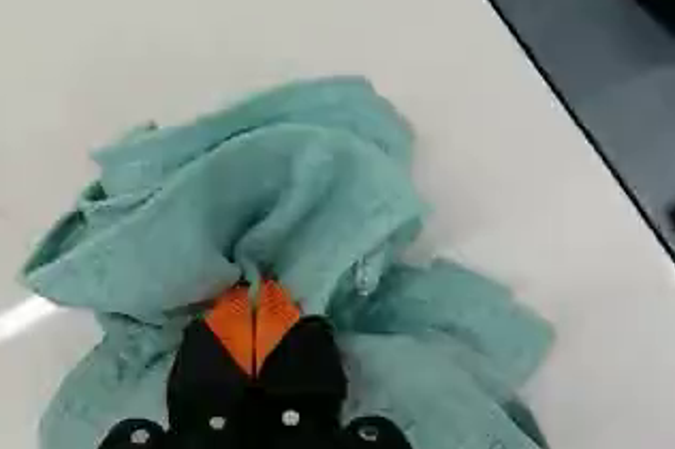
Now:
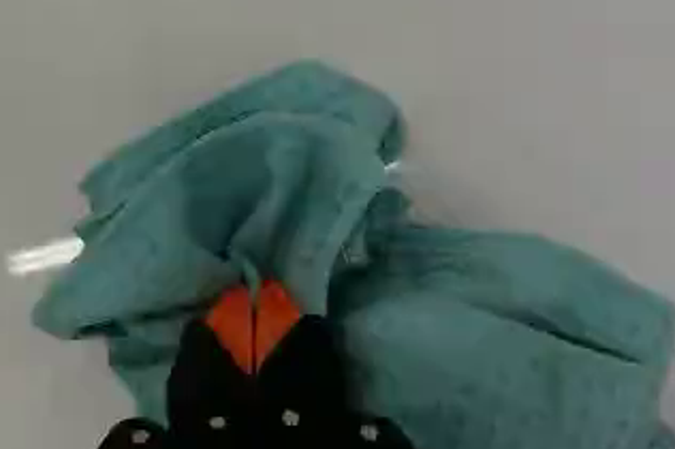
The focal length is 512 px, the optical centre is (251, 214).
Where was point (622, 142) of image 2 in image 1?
[150, 110]
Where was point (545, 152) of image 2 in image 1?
[98, 133]
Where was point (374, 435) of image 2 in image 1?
on the gripper
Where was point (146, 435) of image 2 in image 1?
on the gripper
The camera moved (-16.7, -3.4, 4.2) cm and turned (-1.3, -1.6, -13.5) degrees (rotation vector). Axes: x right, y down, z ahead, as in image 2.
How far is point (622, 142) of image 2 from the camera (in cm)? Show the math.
In image 1: (150, 110)
Lens distortion: small
Corrected for the turn = (150, 110) rotated by (1.3, 1.6, 13.5) degrees = (193, 79)
Parallax in x = 193 − 622 = -429 px
Pixels from centre = 193 − 251 = -58 px
Depth = (focal length × move right − pixels from centre × move ahead) / parallax = (512 × (-16.7) − (-58) × 4.2) / (-429) = (-8550.4 − (-243.6)) / (-429) = -8306.8 / (-429) = 19.4 cm
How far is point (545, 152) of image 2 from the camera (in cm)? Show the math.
In image 1: (98, 133)
Lens distortion: small
Corrected for the turn = (98, 133) rotated by (1.3, 1.6, 13.5) degrees = (137, 90)
Parallax in x = 137 − 545 = -408 px
Pixels from centre = 137 − 251 = -114 px
Depth = (focal length × move right − pixels from centre × move ahead) / parallax = (512 × (-16.7) − (-114) × 4.2) / (-408) = (-8550.4 − (-478.8)) / (-408) = -8071.6 / (-408) = 19.8 cm
